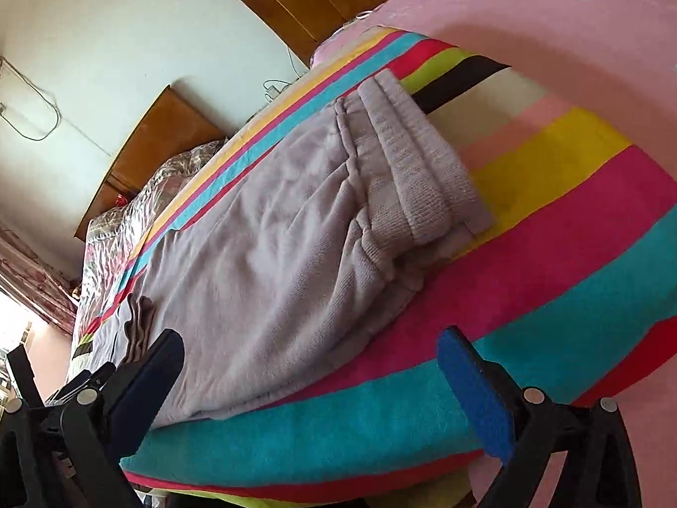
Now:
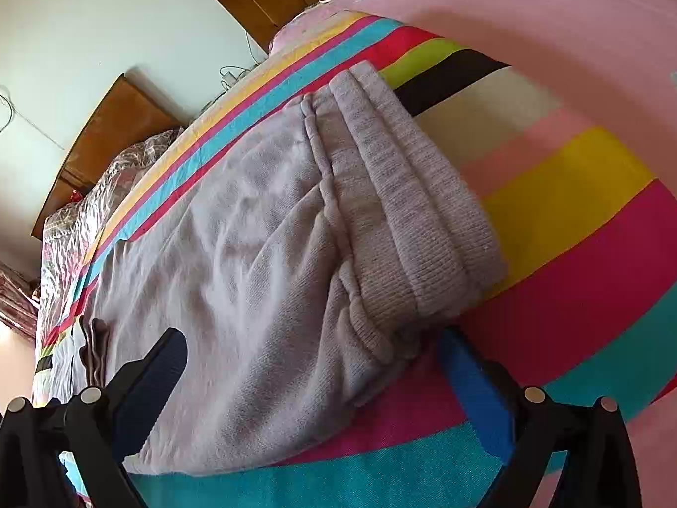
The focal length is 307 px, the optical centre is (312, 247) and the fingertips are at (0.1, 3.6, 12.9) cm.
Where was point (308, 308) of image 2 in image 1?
[332, 243]
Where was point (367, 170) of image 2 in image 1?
[382, 149]
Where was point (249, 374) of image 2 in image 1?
[282, 304]
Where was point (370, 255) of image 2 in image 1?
[380, 203]
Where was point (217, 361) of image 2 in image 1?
[256, 305]
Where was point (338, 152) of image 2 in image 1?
[362, 138]
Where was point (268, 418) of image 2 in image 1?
[294, 338]
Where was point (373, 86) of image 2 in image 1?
[392, 88]
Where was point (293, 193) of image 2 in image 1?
[325, 170]
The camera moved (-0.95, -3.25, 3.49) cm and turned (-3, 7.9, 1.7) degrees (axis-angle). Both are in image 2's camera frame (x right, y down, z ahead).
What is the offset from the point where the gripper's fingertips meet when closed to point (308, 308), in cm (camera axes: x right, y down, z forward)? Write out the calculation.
In image 1: (332, 243)
Lens distortion: small
Without the rotation = (332, 243) rotated by (3, -7.9, -1.7) degrees = (289, 227)
Shift in y = 227 - 308 = -81 px
Pixels from centre = 227 - 247 = -20 px
Depth = (focal length * move down - pixels from centre * move ahead) / shift = (307 * (-3.25) - (-20) * 3.49) / (-81) = (-997.75 - (-69.8)) / (-81) = -927.95 / (-81) = 11.5 cm
Right of the camera = (x - centre x) * depth / focal length = (308 - 312) * 11.5 / 307 = -0.1 cm
Down from the camera = (y - centre y) * depth / focal length = (308 - 247) * 11.5 / 307 = 2.3 cm
Offset = (right, down, depth) - fingertips = (-0.1, 2.3, 11.5) - (0.1, 3.6, 12.9) = (-0.2, -1.3, -1.4) cm
Would closing now pinch that exact spot? maybe
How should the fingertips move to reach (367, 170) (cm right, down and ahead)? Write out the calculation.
In image 1: (382, 149)
Lens distortion: too large to triangulate
Depth by eye ≈ 13.6 cm
Right of the camera = (x - centre x) * depth / focal length = (367 - 312) * 13.6 / 307 = 2.4 cm
Down from the camera = (y - centre y) * depth / focal length = (170 - 247) * 13.6 / 307 = -3.4 cm
Offset = (right, down, depth) - fingertips = (2.4, -3.4, 13.6) - (0.1, 3.6, 12.9) = (2.3, -7.0, 0.7) cm
Would closing now pinch that exact spot? no
